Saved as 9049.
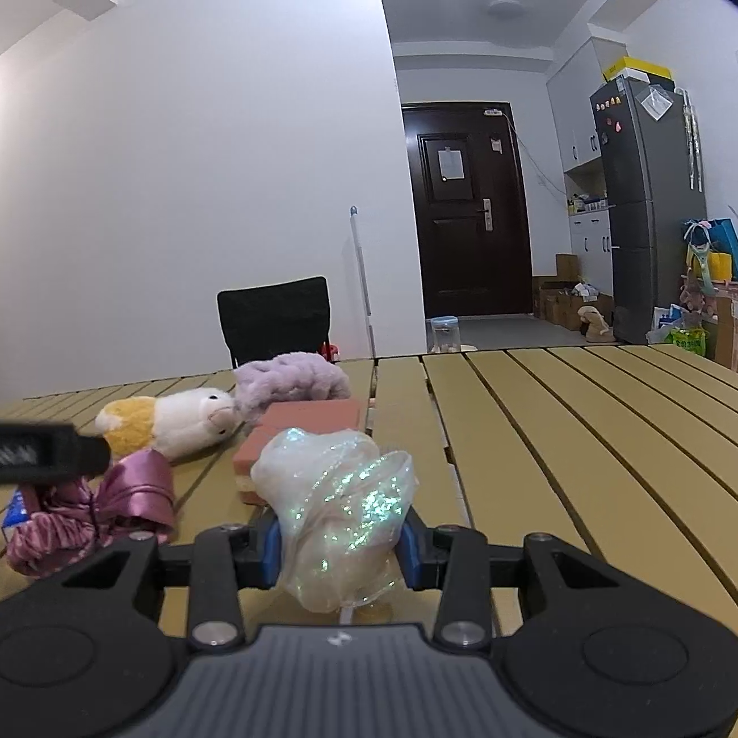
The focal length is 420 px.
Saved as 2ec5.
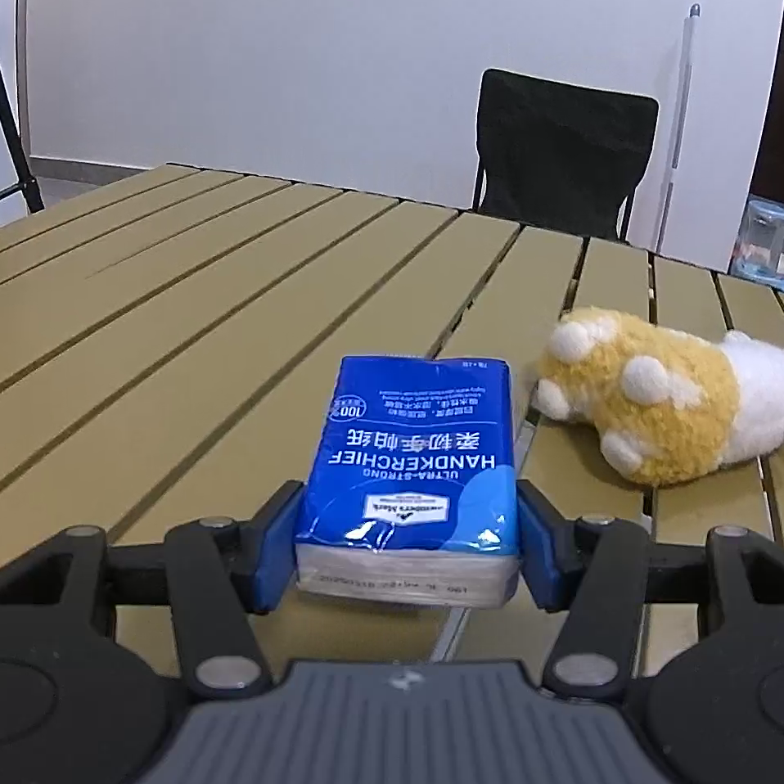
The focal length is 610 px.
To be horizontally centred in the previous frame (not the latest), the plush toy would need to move right.
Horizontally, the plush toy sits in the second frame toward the right.
